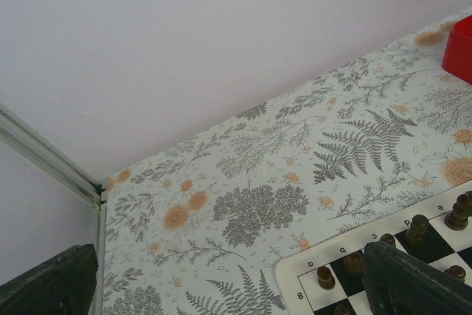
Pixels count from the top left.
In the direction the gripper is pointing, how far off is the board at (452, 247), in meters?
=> The board at (452, 247): 0.142m.
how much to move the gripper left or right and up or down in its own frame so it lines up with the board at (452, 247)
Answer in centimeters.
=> Shift 21.9cm to the right and 12.4cm down.
